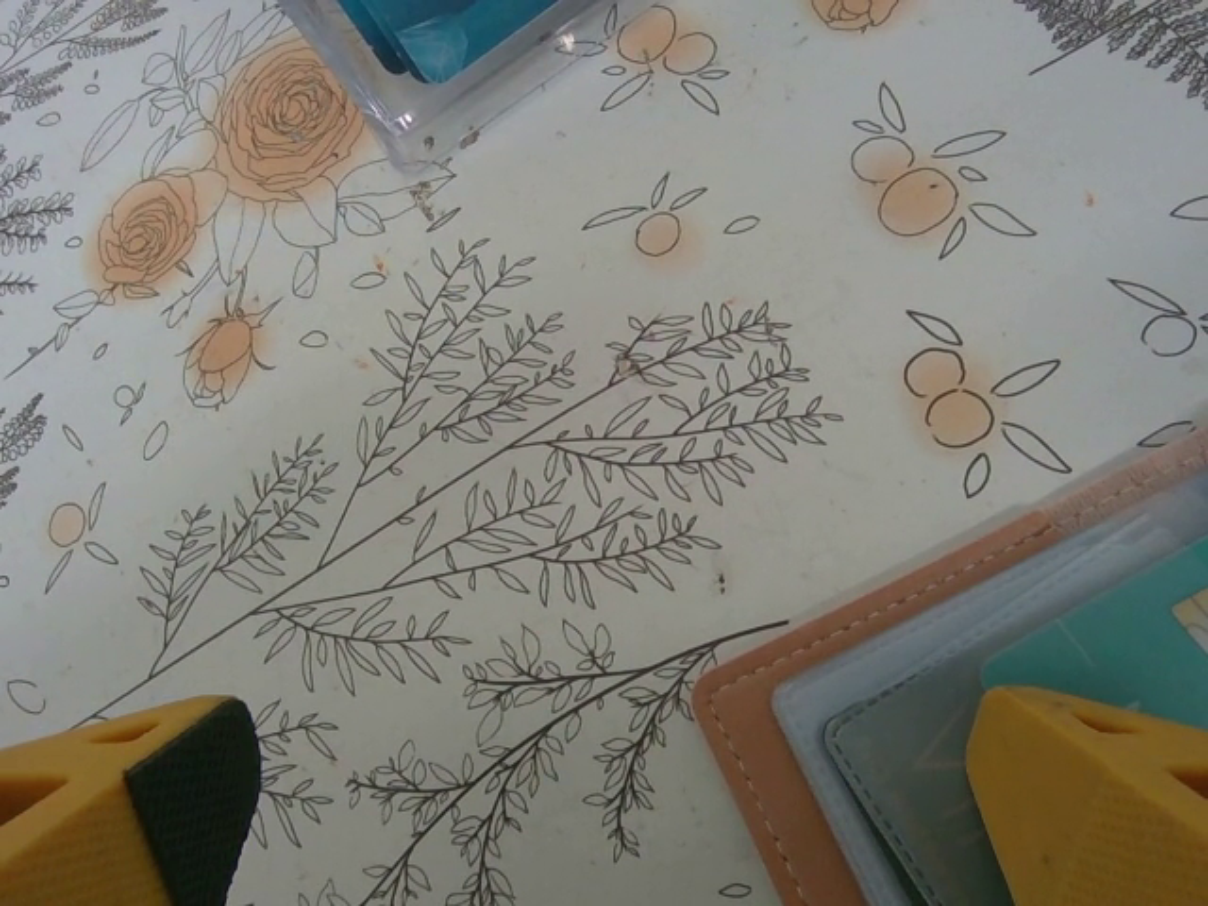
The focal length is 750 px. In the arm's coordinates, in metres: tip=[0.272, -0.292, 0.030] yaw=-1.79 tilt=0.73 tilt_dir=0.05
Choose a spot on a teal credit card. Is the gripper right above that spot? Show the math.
Teal credit card: at (1129, 650)
Where the gripper would land: (646, 713)
Error right in the image ~ 0.064 m
Error up in the image ~ 0.008 m
Image right, in the arm's axes = (cos(yaw), sin(yaw)) = (cos(-1.79), sin(-1.79)) = (-0.217, -0.976)
Image up, in the arm's axes = (-sin(yaw), cos(yaw)) = (0.976, -0.217)
Move = error right * image right + error up * image up = 0.064 * (-0.217, -0.976) + 0.008 * (0.976, -0.217) = (-0.006, -0.064) m
Target = tip + move = (0.272, -0.292) + (-0.006, -0.064) = (0.266, -0.356) m
Length of the move = sqrt((-0.006)**2 + (-0.064)**2) = 0.064 m
Lined up (within 0.02 m)? 0.064 >= 0.02, so no
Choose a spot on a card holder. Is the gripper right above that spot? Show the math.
Card holder: at (789, 793)
Where the gripper would land: (646, 713)
Error right in the image ~ 0.021 m
Error up in the image ~ -0.011 m
Image right, in the arm's axes = (cos(yaw), sin(yaw)) = (cos(-1.79), sin(-1.79)) = (-0.217, -0.976)
Image up, in the arm's axes = (-sin(yaw), cos(yaw)) = (0.976, -0.217)
Move = error right * image right + error up * image up = 0.021 * (-0.217, -0.976) + (-0.011) * (0.976, -0.217) = (-0.015, -0.018) m
Target = tip + move = (0.272, -0.292) + (-0.015, -0.018) = (0.257, -0.310) m
Length of the move = sqrt((-0.015)**2 + (-0.018)**2) = 0.023 m
Lined up (within 0.02 m)? 0.023 >= 0.02, so no
